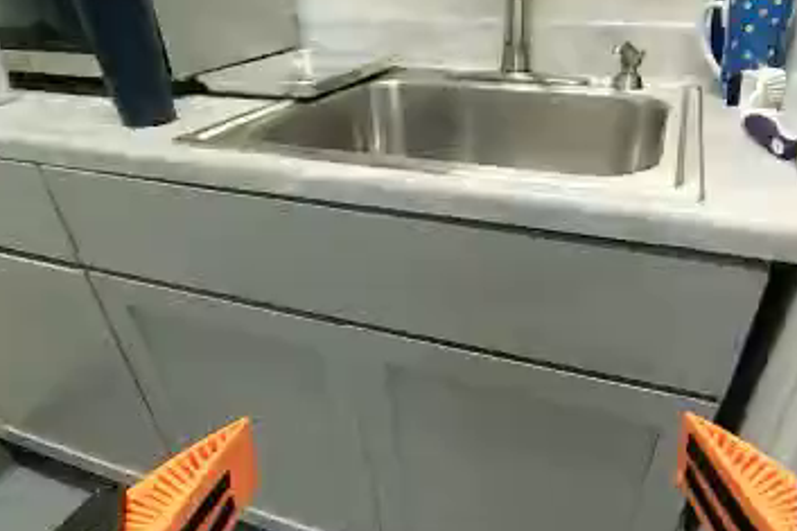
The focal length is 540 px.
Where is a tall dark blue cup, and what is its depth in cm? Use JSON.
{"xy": [123, 53], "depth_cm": 67.1}
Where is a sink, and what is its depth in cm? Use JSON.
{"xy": [497, 132], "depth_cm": 96.1}
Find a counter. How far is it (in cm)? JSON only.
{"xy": [750, 215], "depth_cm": 46.6}
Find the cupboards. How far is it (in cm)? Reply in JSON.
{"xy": [398, 425], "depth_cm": 76.5}
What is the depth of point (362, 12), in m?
1.08
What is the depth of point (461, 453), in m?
0.75
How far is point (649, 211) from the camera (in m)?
0.49
